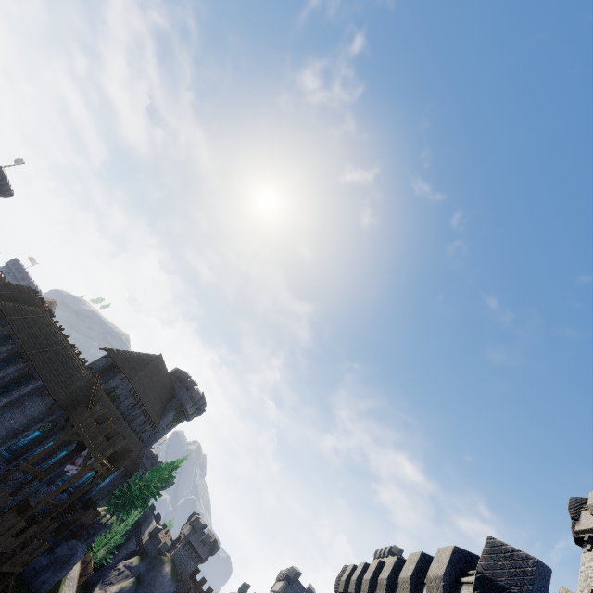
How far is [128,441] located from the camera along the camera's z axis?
41.7 metres

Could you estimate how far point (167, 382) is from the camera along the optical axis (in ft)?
161

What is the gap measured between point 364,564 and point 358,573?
649mm

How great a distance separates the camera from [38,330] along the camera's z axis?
106ft

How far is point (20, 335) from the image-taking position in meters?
30.7

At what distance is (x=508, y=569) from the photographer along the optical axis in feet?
28.7

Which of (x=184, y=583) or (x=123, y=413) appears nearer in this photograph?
(x=123, y=413)

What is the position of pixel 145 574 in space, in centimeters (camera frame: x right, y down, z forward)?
(-2507, 4621, 4938)

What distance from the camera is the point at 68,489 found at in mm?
36031

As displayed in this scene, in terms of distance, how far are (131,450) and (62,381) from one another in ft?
30.9

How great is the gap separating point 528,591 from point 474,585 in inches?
53.9

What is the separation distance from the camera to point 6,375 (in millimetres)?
27734

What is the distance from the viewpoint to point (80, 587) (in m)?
44.2

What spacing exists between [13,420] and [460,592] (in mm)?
33701

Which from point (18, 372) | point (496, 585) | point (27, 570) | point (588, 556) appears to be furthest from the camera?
point (27, 570)

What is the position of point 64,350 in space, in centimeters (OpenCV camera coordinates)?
(-2479, 579, 3167)

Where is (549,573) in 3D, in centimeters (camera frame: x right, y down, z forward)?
(773, 844, 905)

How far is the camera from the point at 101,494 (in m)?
42.6

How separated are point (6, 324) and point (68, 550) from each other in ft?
94.1

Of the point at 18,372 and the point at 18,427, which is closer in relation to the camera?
the point at 18,427

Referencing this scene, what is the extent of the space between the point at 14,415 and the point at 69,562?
989 inches

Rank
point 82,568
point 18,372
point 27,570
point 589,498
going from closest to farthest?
point 589,498 < point 18,372 < point 27,570 < point 82,568

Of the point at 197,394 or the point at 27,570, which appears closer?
the point at 27,570
